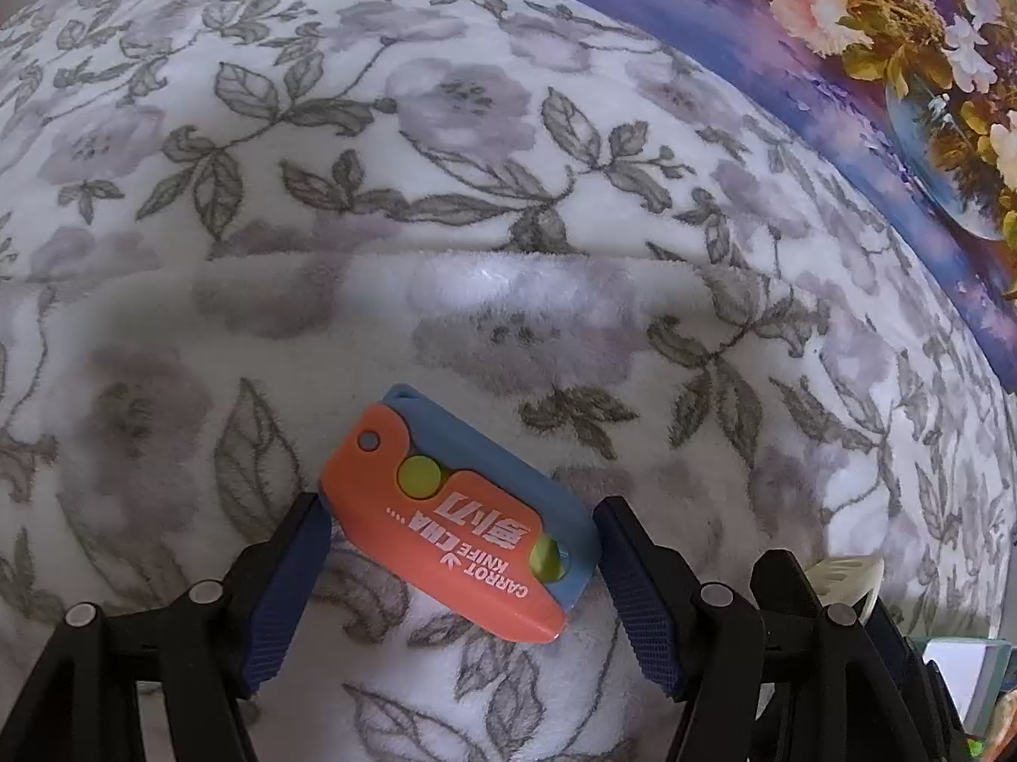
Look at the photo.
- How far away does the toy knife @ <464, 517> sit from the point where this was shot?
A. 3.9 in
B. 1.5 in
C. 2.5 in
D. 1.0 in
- A
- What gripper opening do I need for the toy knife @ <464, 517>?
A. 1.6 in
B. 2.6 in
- A
